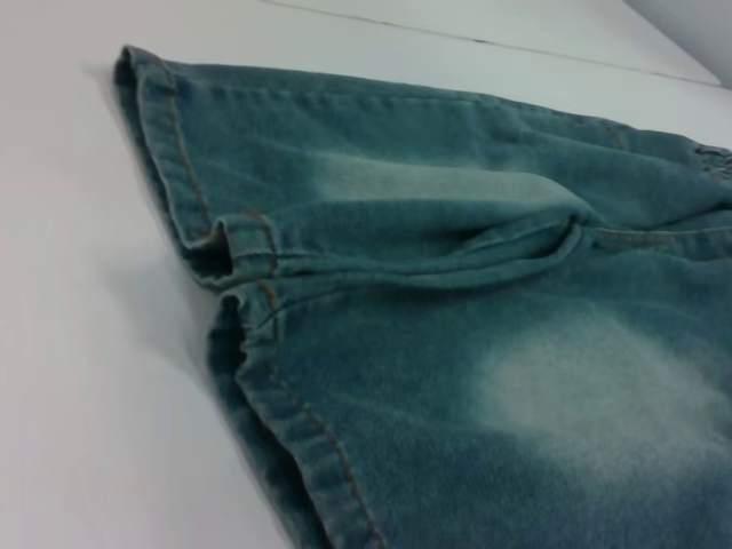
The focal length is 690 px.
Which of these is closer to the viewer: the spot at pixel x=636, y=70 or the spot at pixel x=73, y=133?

the spot at pixel x=73, y=133

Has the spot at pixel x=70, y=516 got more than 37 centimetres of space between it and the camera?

no

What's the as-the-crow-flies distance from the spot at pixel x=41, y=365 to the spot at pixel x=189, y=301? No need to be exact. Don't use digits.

six centimetres

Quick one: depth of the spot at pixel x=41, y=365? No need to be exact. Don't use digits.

twenty-three centimetres

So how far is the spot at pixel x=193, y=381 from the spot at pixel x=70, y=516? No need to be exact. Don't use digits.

six centimetres

